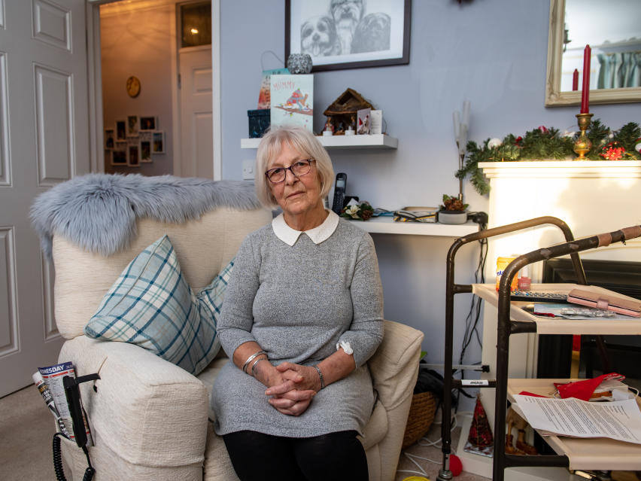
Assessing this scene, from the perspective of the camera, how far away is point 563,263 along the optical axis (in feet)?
5.43

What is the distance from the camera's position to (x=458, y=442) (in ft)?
5.99

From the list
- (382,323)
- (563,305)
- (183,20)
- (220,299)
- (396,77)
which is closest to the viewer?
(563,305)

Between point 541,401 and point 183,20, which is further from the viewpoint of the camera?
point 183,20

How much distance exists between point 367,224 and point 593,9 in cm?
120

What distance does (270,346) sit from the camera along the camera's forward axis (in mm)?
1317

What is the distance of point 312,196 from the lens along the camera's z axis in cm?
139

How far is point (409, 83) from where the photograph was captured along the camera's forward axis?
2.11 m

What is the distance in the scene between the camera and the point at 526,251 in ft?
5.52

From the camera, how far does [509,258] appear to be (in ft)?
4.82

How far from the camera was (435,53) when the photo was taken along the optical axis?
6.73ft

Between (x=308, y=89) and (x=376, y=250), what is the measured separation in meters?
0.83

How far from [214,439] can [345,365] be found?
396 mm

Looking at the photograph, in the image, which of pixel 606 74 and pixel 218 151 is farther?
pixel 218 151

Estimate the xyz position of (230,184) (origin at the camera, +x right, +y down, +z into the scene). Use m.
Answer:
(-0.37, -0.23, 1.88)

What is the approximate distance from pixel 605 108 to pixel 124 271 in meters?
1.88

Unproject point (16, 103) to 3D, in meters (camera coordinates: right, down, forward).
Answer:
(-1.50, -0.68, 2.24)

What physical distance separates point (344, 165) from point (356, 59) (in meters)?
0.49

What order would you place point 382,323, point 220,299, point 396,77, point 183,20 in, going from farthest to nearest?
point 183,20 > point 396,77 > point 220,299 > point 382,323

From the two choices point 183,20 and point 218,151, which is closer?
point 218,151

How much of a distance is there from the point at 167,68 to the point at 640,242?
3983 millimetres

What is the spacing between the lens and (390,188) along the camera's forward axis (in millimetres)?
2191

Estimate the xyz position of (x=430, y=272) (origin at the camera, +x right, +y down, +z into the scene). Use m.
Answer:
(0.52, 0.15, 2.17)
